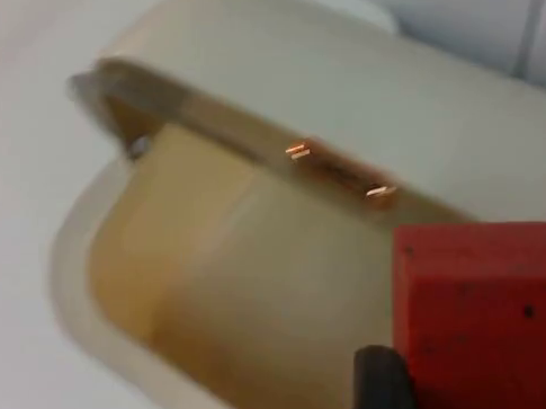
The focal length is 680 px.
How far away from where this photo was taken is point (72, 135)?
2.038ft

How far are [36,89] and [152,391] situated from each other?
14.79 inches

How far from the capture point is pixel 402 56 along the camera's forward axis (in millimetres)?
545

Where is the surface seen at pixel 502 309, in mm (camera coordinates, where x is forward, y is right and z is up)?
(104, 35, -16)

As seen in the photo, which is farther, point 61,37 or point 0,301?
point 61,37

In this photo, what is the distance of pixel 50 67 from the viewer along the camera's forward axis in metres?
0.663

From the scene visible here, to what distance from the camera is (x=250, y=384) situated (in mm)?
484

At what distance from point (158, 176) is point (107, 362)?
0.128 metres

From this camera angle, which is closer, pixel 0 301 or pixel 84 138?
pixel 0 301

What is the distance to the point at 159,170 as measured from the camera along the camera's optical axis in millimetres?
458

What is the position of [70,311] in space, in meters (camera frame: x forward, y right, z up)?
(0.409, -0.119, -0.063)

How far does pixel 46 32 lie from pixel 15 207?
19.4 cm

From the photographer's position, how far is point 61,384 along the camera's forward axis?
20.34 inches

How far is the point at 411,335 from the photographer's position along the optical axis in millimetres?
107

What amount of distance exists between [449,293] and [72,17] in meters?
0.656

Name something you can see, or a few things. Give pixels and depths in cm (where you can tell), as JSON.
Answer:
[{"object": "raised lid", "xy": [258, 136]}, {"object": "red block", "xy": [526, 339], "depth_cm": 10.4}, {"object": "open box", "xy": [213, 294]}]

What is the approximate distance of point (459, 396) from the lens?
4.17 inches

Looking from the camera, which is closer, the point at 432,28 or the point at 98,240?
the point at 98,240
